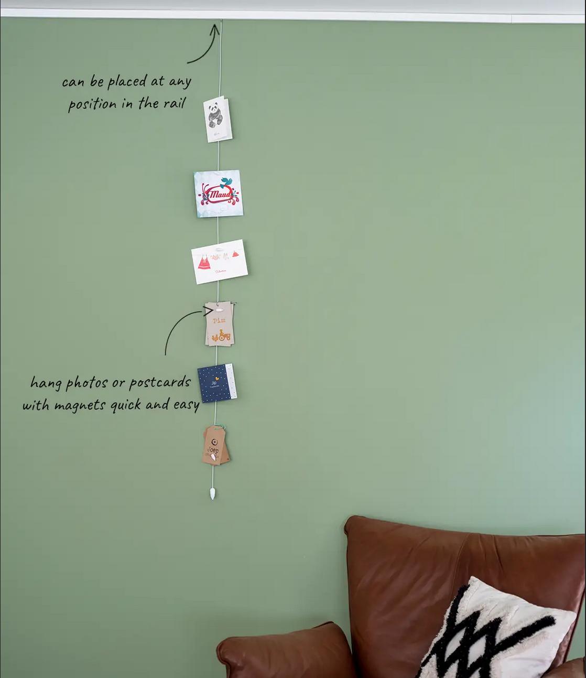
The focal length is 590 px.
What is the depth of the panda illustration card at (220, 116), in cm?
199.6
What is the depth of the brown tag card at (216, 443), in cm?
196.5
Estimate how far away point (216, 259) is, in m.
1.990
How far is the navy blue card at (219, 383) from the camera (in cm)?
197.5
